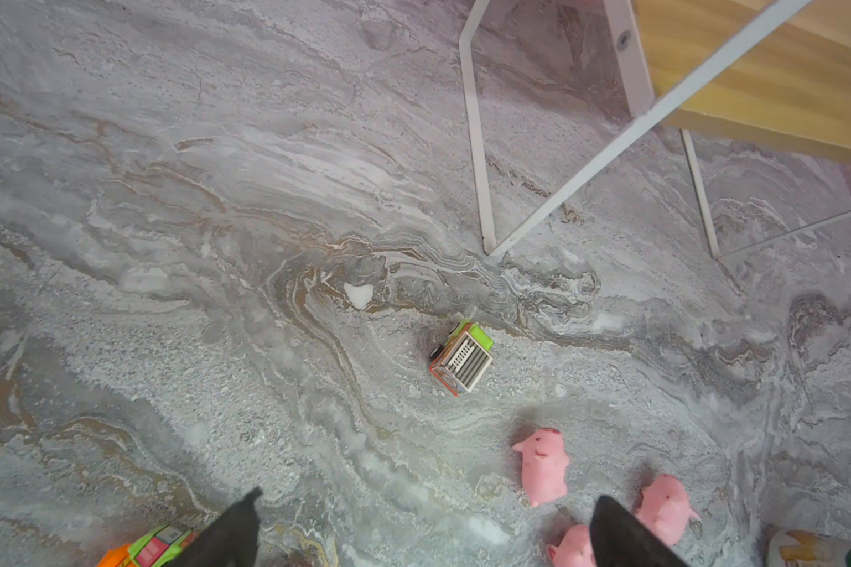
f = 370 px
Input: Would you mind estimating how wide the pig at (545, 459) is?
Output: ~33 mm.
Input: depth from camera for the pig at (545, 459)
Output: ~253 mm.
